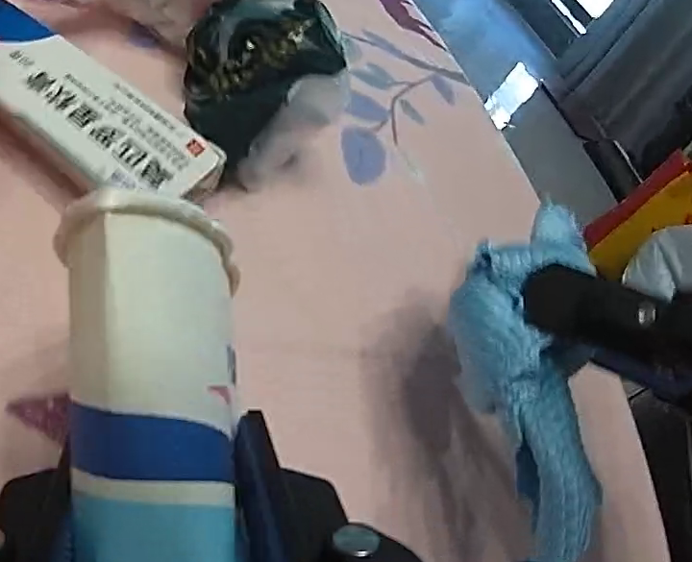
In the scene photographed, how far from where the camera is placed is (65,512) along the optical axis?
0.079 m

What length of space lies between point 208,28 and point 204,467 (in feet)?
0.602

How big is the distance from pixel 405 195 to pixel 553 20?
261.5 centimetres

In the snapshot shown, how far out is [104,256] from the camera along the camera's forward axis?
92 mm

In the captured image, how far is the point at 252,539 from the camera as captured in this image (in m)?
0.089

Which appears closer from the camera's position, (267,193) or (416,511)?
(416,511)

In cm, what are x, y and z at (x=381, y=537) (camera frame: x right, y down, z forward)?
(0.7, 3.7, 8.2)

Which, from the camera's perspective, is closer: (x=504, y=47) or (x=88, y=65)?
(x=88, y=65)

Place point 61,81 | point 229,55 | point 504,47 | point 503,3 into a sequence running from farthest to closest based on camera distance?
point 503,3 > point 504,47 > point 229,55 > point 61,81

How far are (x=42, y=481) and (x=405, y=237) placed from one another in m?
0.197

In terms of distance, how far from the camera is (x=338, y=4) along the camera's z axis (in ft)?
1.226

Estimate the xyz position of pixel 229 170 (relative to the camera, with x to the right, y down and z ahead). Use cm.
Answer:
(-4.1, -3.9, 20.4)

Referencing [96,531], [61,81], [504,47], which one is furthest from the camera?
[504,47]

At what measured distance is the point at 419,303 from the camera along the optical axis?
240 millimetres

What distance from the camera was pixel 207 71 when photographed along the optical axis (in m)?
0.214

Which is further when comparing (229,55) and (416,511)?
(229,55)

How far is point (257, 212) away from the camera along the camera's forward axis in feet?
0.706

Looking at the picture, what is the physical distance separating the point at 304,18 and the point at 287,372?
12.6 cm

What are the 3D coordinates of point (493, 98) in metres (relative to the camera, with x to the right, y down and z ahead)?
(0.451, -0.513, 1.629)

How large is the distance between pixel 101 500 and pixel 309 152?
0.197 m

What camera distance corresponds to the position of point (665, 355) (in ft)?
0.436

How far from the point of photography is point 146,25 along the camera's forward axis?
0.232 meters

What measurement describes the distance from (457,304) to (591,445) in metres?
0.143
